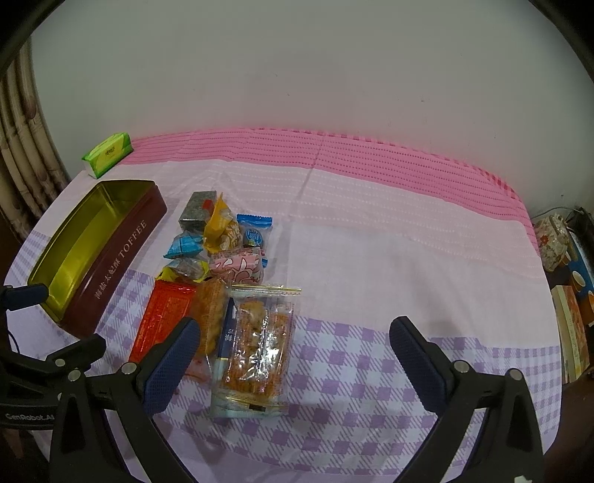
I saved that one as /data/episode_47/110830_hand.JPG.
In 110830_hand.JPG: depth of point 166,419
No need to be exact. roughly 5 in
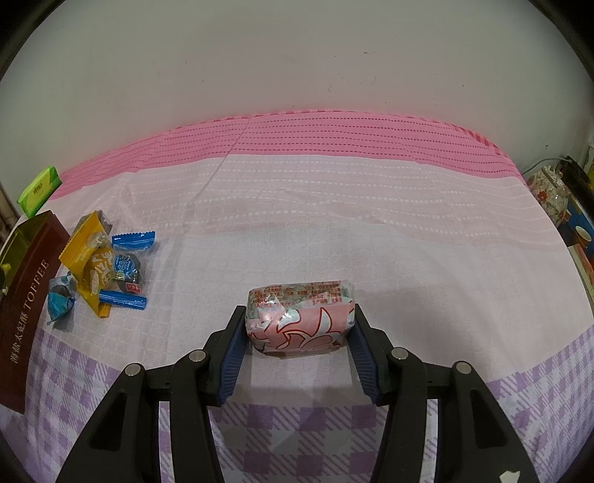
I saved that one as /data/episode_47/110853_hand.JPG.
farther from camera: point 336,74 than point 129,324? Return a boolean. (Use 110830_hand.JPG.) true
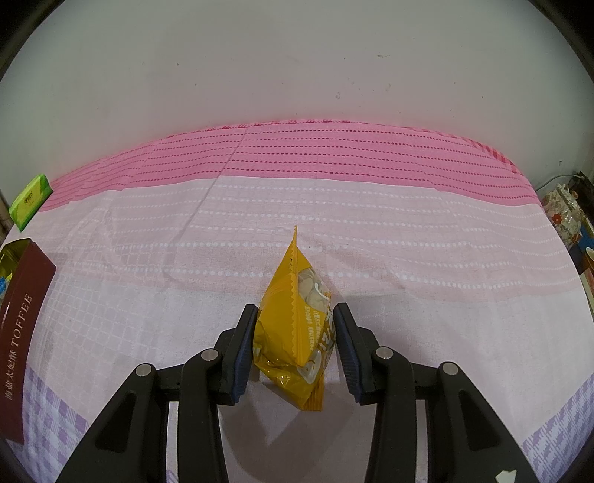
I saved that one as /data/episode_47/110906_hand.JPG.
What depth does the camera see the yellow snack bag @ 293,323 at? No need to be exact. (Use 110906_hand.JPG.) roughly 3 in
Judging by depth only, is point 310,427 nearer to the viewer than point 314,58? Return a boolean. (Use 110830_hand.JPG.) true
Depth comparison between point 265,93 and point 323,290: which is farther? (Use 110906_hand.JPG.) point 265,93
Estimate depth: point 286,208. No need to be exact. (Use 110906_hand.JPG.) roughly 7 in
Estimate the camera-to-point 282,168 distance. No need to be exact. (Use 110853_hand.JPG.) roughly 8 in
